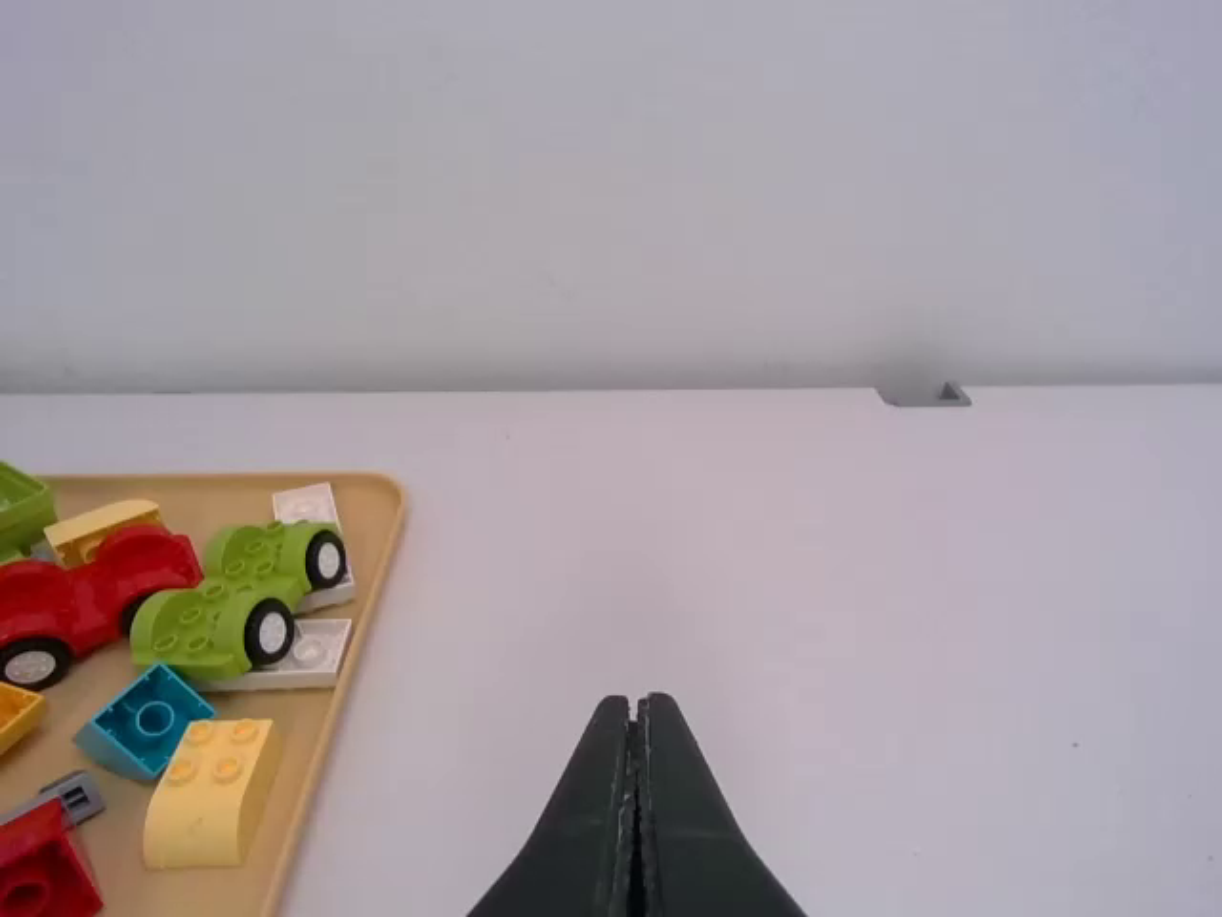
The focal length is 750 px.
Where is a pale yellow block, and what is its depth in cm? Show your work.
Pixel: (209, 795)
Edge pixels: (163, 775), (261, 813)
Apparent size = √((261 - 163)² + (813 - 775)²) = 105 px
Real size ≈ 3.7 cm
Depth = focal length × real size / apparent size = 750 × 3.7 / 105 = 26.4 cm
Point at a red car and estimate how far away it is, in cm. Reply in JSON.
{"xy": [84, 598], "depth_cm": 34.0}
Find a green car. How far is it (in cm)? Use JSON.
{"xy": [228, 608], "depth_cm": 30.8}
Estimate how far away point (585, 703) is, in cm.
32.3
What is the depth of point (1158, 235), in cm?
55.0
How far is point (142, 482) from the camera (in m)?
0.443
